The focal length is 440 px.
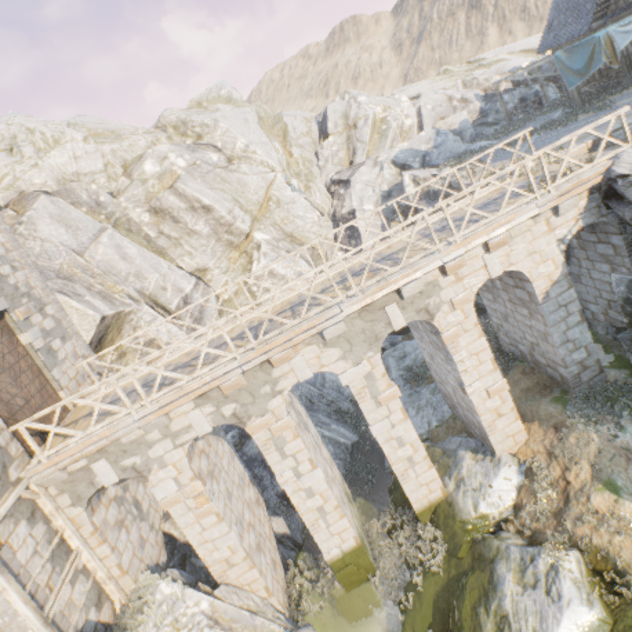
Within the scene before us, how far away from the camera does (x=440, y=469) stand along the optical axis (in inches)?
601

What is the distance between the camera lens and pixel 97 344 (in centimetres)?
1898

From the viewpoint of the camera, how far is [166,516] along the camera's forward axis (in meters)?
16.2

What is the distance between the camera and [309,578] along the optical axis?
50.9 ft

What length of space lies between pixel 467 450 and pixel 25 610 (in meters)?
12.4

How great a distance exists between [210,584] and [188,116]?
91.9 ft

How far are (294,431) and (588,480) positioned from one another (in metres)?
7.84

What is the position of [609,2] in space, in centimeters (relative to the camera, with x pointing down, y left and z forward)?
(-1589, -1481, 2059)

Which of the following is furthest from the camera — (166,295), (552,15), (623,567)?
(552,15)

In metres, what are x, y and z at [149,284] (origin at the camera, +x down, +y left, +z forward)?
(-1.73, 8.54, 22.73)

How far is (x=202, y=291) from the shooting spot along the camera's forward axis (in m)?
24.6

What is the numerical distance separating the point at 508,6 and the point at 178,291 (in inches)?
3195

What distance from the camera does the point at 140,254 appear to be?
2327cm

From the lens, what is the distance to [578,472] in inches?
483

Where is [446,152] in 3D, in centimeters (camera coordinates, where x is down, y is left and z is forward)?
(-1037, -819, 2668)

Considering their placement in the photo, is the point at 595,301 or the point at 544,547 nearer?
the point at 544,547

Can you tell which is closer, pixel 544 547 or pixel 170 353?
pixel 544 547

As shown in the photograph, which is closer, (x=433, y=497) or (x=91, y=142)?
(x=433, y=497)

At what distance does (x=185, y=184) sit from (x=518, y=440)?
21999 millimetres

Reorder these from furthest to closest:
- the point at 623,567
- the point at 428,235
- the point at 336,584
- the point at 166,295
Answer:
the point at 166,295 → the point at 336,584 → the point at 428,235 → the point at 623,567

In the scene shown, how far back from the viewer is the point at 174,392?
11.8 metres

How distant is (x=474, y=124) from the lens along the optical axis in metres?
30.7

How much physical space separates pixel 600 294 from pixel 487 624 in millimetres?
10567
